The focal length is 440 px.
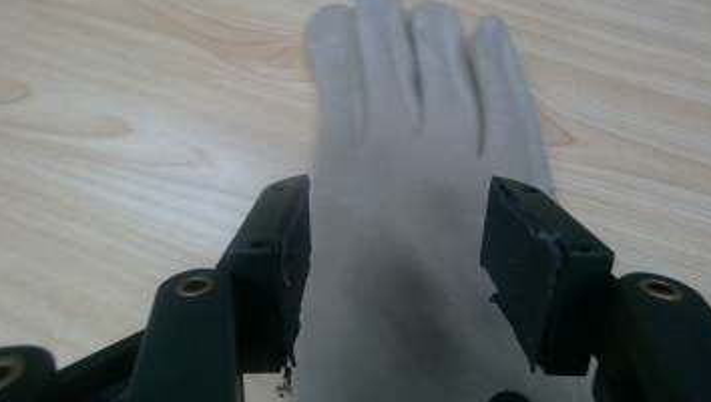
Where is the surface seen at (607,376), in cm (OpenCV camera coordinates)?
(3.9, 2.7, 6.7)

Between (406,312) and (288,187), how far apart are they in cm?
5.4

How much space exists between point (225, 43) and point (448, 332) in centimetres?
15.4

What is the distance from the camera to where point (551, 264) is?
72 mm

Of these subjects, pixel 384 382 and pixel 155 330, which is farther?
pixel 384 382

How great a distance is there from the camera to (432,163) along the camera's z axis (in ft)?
0.53

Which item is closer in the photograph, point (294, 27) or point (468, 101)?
point (468, 101)

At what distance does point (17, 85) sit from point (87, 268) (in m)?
0.10

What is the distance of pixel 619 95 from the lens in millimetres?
185

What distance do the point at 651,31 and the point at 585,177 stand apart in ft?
0.32

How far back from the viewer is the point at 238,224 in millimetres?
152

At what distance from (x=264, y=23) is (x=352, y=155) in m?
0.09

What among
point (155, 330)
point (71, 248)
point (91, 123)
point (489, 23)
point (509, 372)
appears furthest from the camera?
point (489, 23)

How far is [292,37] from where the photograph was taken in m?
0.20

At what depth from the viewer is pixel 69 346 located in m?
0.13

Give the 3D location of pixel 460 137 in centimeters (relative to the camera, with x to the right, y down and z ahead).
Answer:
(4.0, -2.4, 16.7)

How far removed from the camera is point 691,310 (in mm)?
62

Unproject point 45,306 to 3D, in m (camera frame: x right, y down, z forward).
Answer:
(-0.098, 0.033, 0.137)

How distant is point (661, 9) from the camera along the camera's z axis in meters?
0.21

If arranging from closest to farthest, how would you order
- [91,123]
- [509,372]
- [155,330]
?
[155,330] → [509,372] → [91,123]

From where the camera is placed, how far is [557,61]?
0.19 meters

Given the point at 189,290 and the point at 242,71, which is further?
the point at 242,71
